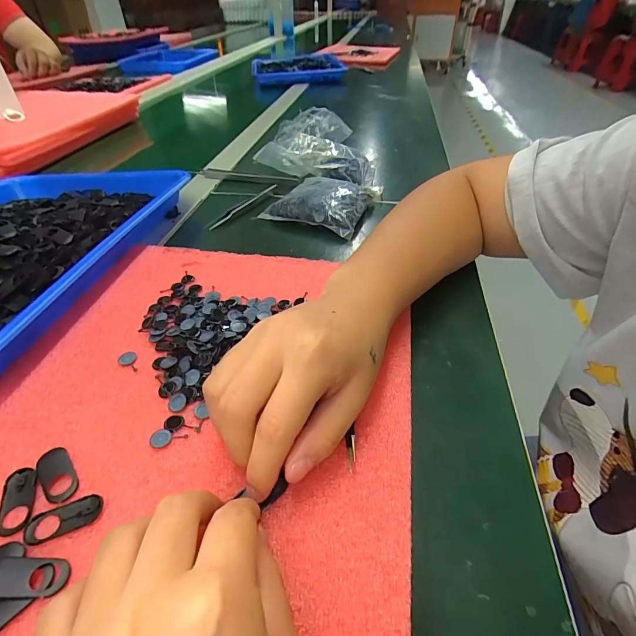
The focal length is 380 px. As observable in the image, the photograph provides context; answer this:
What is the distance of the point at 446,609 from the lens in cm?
15.6

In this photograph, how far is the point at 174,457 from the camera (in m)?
0.197

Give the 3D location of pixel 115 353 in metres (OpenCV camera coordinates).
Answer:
(-0.133, 0.023, 0.252)

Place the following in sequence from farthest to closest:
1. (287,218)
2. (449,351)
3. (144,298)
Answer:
(287,218) → (144,298) → (449,351)

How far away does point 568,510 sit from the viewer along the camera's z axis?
277 mm

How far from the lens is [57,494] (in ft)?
0.591

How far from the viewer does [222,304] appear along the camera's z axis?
11.09 inches

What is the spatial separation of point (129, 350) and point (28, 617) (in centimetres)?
14.3

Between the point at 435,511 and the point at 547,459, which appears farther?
the point at 547,459

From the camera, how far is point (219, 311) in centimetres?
27.3

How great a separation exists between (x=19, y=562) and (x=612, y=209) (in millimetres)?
344

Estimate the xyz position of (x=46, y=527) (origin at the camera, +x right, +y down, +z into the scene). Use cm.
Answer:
(-12.0, 9.3, 17.0)

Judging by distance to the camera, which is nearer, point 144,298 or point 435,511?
point 435,511

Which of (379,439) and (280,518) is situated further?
(379,439)

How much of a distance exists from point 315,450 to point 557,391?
24.1 centimetres

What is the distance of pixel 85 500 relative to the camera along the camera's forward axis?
7.02 inches

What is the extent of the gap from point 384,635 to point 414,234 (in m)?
0.233

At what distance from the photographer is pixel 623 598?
0.196 meters

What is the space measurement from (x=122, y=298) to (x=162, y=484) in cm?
16.6

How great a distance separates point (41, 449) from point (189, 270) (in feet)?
0.559

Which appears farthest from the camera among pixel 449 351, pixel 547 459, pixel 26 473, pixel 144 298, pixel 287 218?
pixel 287 218

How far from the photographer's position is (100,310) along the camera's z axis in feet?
0.941

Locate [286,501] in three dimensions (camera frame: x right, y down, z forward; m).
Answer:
(-0.015, 0.086, 0.179)
